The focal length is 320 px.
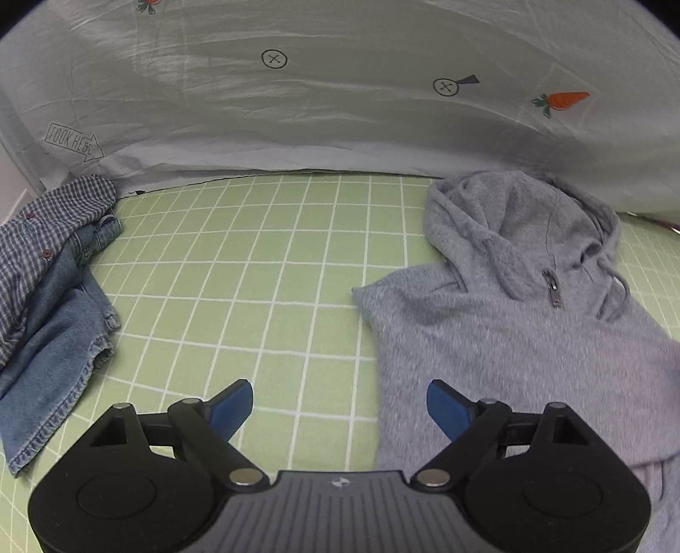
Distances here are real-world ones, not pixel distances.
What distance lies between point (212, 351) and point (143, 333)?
0.270ft

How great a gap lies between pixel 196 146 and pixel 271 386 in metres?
0.356

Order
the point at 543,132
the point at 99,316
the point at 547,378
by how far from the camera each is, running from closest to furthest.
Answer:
1. the point at 547,378
2. the point at 99,316
3. the point at 543,132

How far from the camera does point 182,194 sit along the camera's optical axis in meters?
0.387

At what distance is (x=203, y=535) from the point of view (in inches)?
1.63

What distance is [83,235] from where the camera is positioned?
29.4 cm

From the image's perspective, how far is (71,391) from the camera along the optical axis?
0.698 feet

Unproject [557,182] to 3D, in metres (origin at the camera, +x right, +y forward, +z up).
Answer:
(0.288, 0.320, 0.168)

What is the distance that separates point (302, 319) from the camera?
0.844 ft

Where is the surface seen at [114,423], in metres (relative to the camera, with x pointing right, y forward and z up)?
(-0.068, 0.074, -0.035)

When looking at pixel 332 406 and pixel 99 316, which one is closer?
pixel 332 406

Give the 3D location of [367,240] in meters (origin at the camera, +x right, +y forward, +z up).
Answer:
(0.028, 0.307, 0.068)

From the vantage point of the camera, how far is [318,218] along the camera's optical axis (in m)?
0.331

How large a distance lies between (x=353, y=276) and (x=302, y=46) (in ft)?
0.827

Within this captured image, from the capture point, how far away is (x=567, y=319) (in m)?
0.216

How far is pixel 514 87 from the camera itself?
23.8 centimetres

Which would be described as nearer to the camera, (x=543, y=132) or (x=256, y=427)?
(x=256, y=427)

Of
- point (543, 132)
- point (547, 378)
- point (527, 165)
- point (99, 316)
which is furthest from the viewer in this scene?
point (527, 165)

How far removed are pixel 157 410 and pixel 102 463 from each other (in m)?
0.191

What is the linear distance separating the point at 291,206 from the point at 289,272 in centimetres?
10.1

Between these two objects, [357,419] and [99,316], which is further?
[99,316]

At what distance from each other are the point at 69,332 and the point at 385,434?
30.8 centimetres

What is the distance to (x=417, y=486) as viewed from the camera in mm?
58
